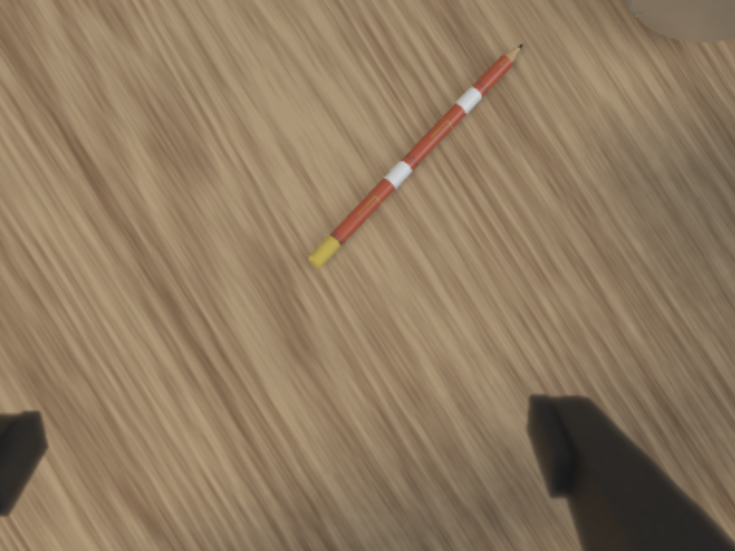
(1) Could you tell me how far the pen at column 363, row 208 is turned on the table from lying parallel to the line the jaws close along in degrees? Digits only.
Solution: 46
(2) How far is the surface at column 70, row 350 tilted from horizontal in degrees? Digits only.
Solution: 0
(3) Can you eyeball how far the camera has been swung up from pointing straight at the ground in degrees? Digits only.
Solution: 15
